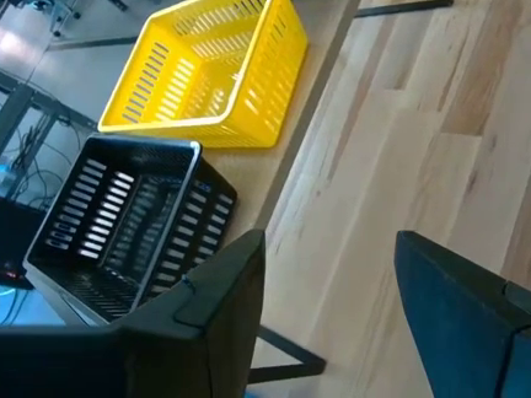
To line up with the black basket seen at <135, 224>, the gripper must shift left.
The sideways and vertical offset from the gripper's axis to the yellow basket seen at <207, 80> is ten centimetres to the left and two centimetres up.
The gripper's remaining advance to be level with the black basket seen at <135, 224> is twenty-one centimetres.
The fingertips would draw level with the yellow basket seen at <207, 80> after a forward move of twenty-nine centimetres.
